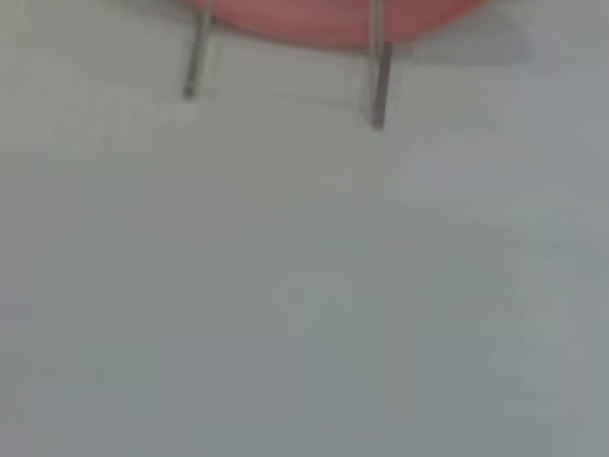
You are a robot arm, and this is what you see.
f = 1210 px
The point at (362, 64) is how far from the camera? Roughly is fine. 56 cm
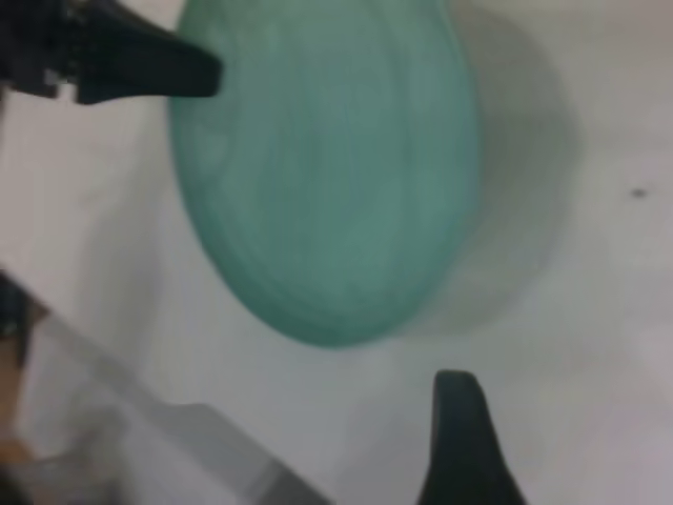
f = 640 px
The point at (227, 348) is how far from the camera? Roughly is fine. 47 cm
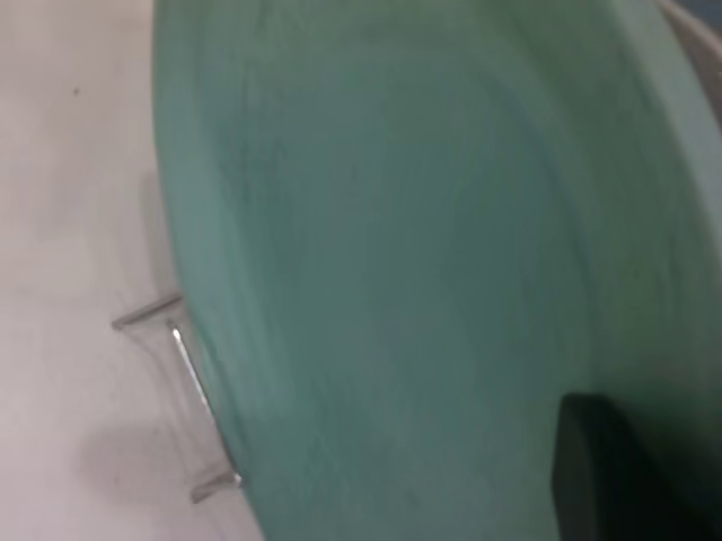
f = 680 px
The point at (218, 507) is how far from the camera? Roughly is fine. 32 cm
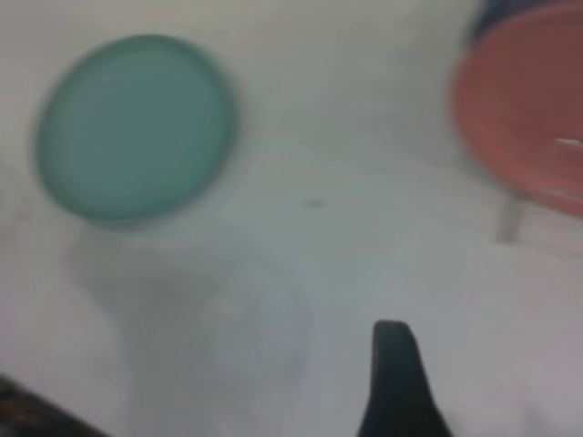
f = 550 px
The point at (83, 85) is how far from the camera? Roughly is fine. 57 cm
